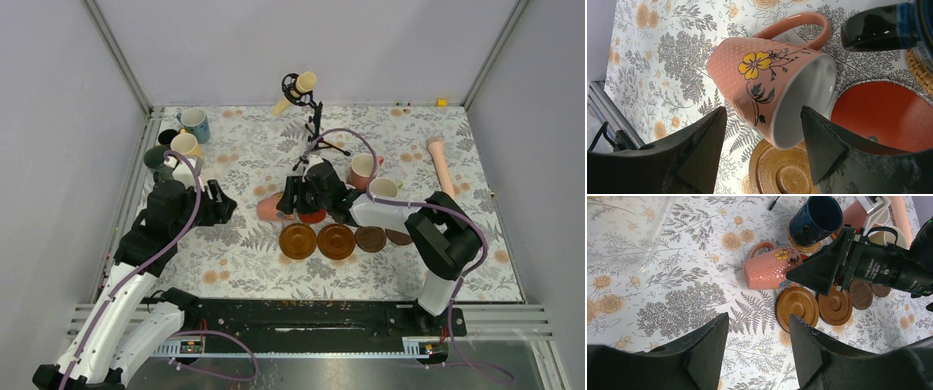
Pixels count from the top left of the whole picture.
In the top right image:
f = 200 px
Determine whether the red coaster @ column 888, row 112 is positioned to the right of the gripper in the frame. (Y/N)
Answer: Y
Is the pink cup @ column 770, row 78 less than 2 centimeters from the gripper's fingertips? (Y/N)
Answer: N
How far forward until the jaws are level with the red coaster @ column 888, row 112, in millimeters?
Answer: 5
